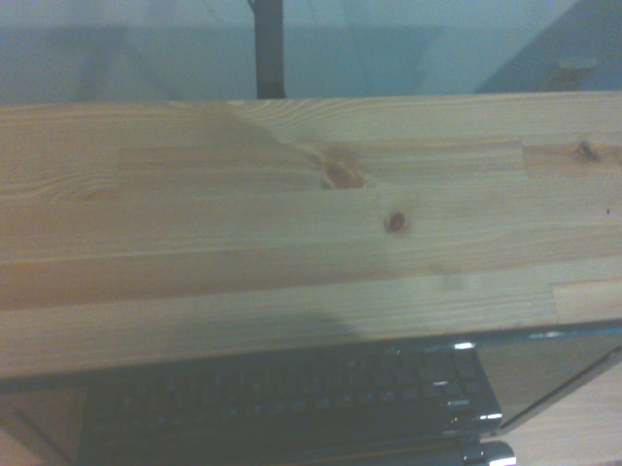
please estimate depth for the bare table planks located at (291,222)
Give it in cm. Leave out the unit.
47.3
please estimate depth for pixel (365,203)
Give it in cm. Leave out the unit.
48.7
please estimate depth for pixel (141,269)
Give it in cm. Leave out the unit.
44.5
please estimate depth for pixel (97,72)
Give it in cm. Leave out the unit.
91.6
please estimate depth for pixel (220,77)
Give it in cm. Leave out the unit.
96.0
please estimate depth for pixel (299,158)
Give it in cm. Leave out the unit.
49.2
